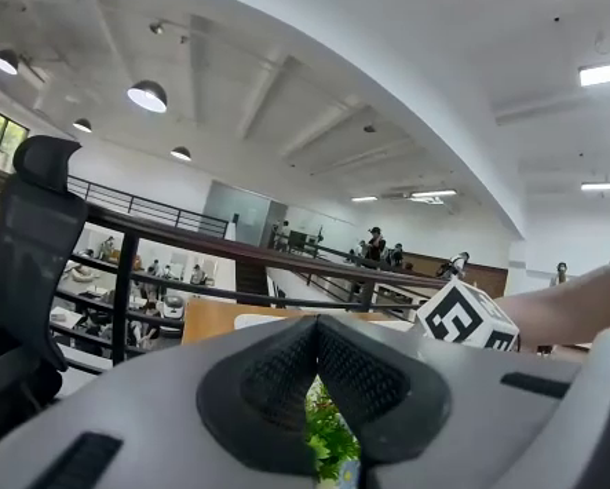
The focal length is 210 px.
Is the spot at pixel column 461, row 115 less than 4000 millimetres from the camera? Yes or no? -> yes
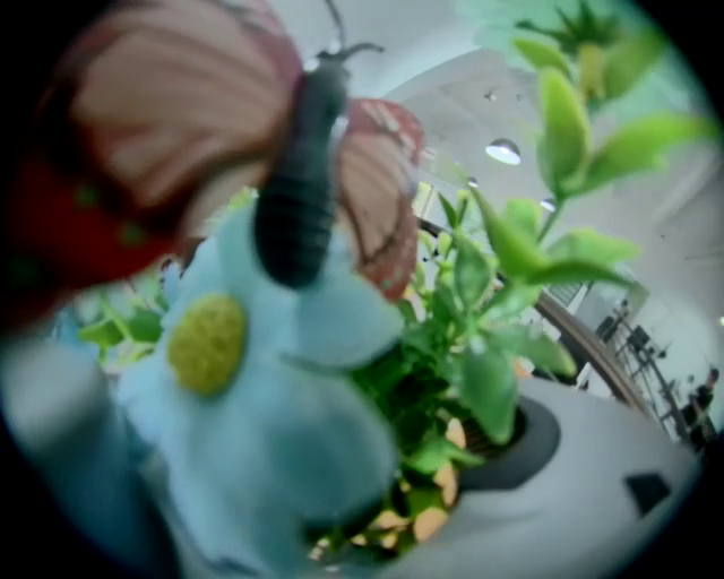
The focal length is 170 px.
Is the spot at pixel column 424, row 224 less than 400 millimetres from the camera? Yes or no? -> no
